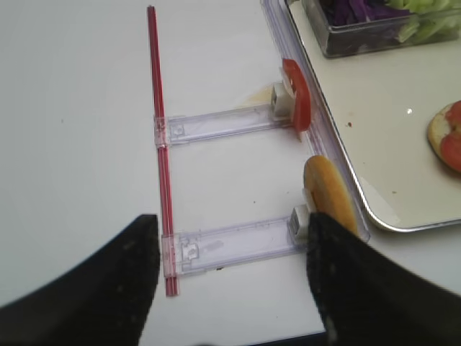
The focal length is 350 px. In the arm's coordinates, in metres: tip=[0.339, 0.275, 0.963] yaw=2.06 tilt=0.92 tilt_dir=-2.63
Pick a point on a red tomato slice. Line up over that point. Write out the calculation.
Red tomato slice: at (450, 145)
Where the gripper would land: (238, 317)
Error right in the picture ≈ 0.210 m
Error up in the picture ≈ 0.149 m
Picture right, in the arm's axes = (cos(yaw), sin(yaw)) = (cos(2.06), sin(2.06)) = (-0.470, 0.883)
Picture up, in the arm's axes = (-sin(yaw), cos(yaw)) = (-0.883, -0.470)
Move = error right × picture right + error up × picture up = 0.210 × (-0.470, 0.883) + 0.149 × (-0.883, -0.470) = (-0.230, 0.115) m
Target = tip + move = (0.339, 0.275) + (-0.230, 0.115) = (0.109, 0.390) m
Distance to move = √((-0.230)² + 0.115²) = 0.257 m
Lined up before moving (within 0.02 m)? 0.257 ≥ 0.02, so no
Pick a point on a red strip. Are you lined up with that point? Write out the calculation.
Red strip: at (162, 151)
Where the gripper would land: (238, 317)
Error right in the picture ≈ -0.081 m
Error up in the picture ≈ 0.167 m
Picture right, in the arm's axes = (cos(yaw), sin(yaw)) = (cos(2.06), sin(2.06)) = (-0.470, 0.883)
Picture up, in the arm's axes = (-sin(yaw), cos(yaw)) = (-0.883, -0.470)
Move = error right × picture right + error up × picture up = -0.081 × (-0.470, 0.883) + 0.167 × (-0.883, -0.470) = (-0.109, -0.150) m
Target = tip + move = (0.339, 0.275) + (-0.109, -0.150) = (0.230, 0.125) m
Distance to move = √((-0.109)² + (-0.150)²) = 0.185 m
Lined up (within 0.02 m)? 0.185 ≥ 0.02, so no
